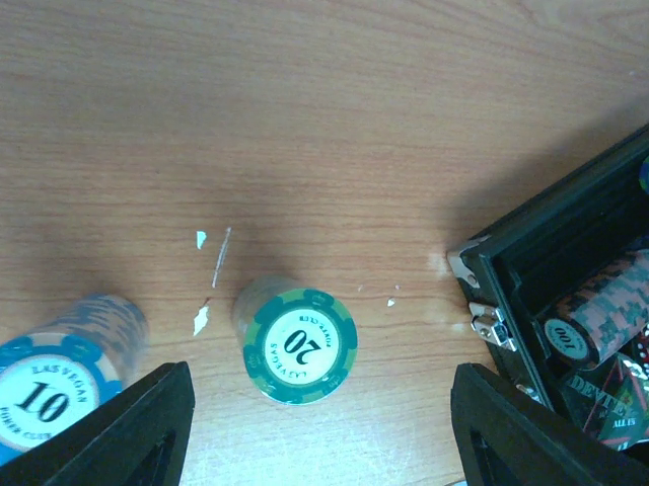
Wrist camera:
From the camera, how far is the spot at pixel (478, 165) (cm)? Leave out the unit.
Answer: 23.5
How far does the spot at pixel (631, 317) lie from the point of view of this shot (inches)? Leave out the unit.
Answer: 8.4
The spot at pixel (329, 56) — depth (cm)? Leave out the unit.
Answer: 20.4
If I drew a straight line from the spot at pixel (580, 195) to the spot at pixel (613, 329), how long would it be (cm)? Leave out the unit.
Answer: 7.4
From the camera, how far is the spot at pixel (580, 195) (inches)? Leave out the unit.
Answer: 8.6
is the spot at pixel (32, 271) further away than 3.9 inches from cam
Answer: Yes.
